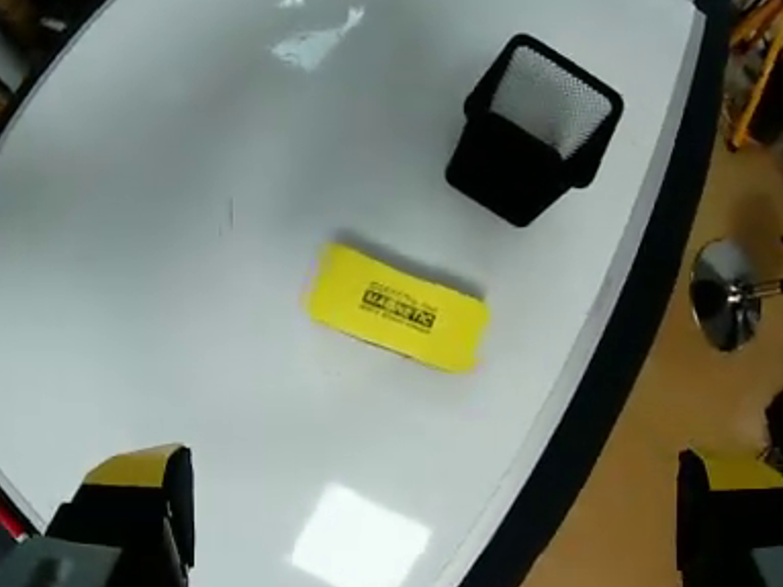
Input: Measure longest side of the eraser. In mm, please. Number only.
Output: 111
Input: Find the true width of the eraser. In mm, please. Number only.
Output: 47
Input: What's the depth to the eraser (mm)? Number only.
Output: 261
